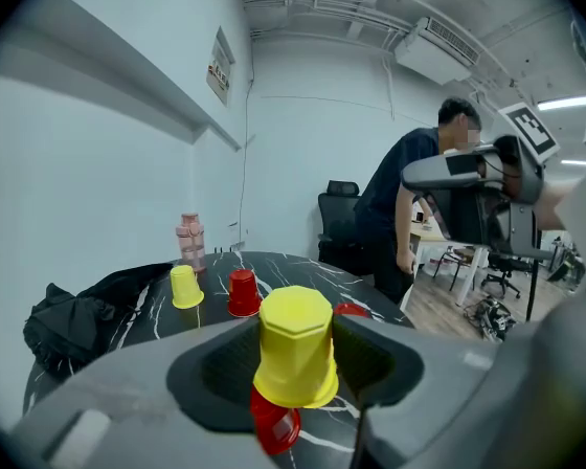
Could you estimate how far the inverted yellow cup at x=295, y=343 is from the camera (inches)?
3.4 in
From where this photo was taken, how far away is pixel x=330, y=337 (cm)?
9.7 cm
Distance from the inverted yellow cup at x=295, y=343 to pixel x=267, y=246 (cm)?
174.4 cm
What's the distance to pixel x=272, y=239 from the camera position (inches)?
70.4 in
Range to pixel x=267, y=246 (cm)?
180.4 cm
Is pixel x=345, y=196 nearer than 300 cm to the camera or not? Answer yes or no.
yes
